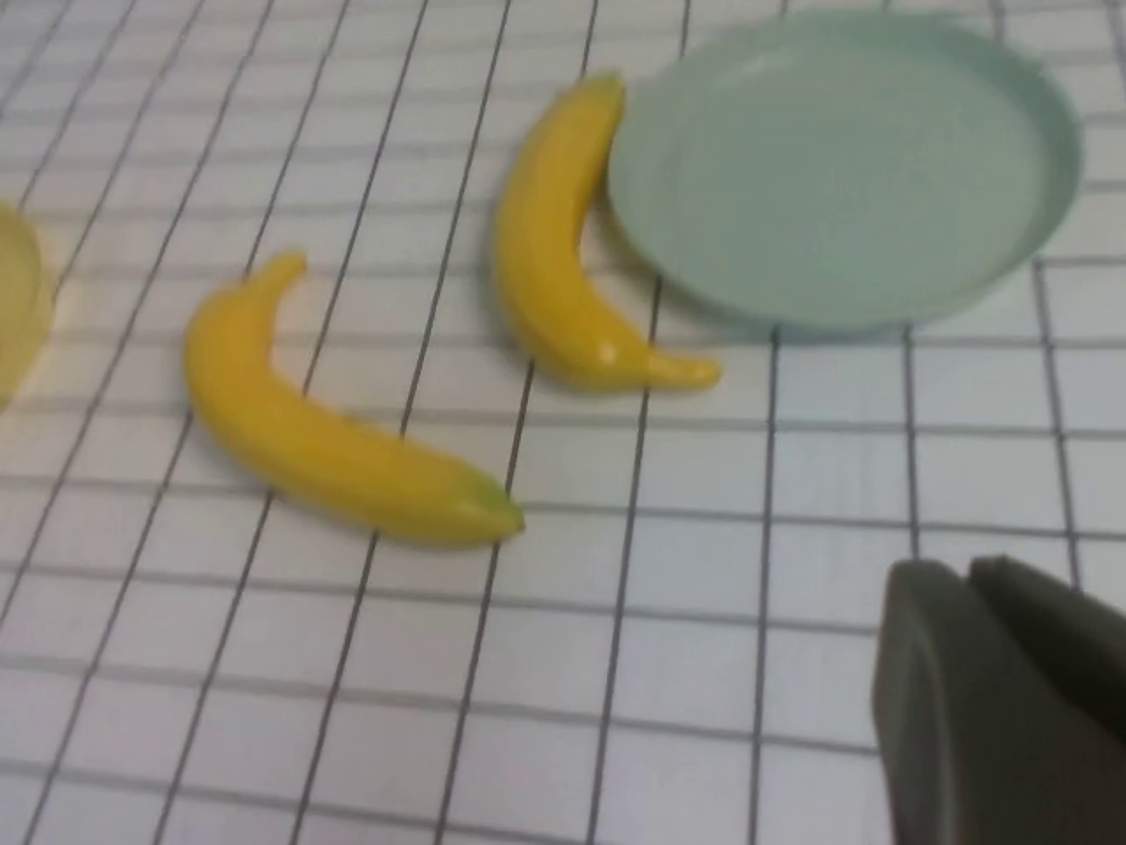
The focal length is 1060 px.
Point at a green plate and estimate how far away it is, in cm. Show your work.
Pixel: (838, 171)
Opposite edges: (609, 171), (1079, 171)
Span in the image = 1079 - 609 = 470 px
Real span ≈ 18.6 cm
Depth = focal length × real span / span in the image = 1060 × 18.6 / 470 = 41.9 cm
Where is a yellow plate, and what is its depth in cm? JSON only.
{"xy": [25, 286], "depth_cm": 53.2}
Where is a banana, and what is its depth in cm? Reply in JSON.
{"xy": [326, 458], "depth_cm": 39.9}
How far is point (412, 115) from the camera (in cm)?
55.2
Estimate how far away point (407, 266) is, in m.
0.490
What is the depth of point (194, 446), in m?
0.456
